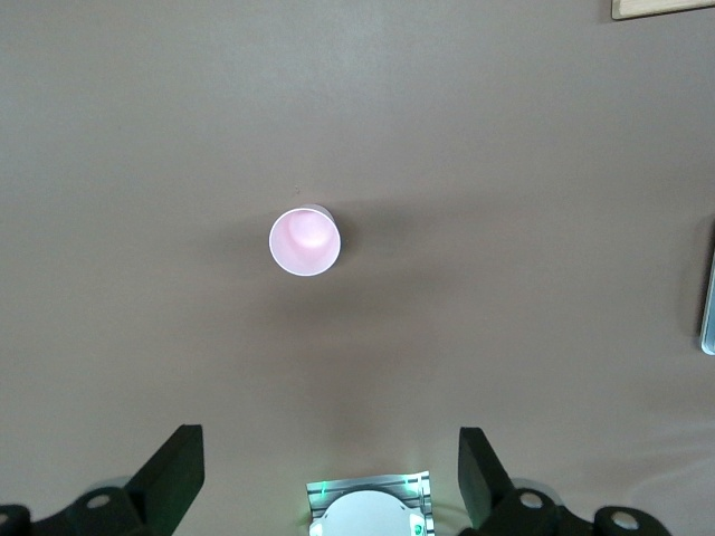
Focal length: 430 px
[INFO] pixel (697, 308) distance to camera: 23.2 in
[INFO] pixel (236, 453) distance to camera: 26.1 in
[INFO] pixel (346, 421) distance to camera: 25.4 in
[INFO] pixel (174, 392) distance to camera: 24.4 in
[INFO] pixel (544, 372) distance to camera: 24.5 in
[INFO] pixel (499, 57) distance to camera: 18.8 in
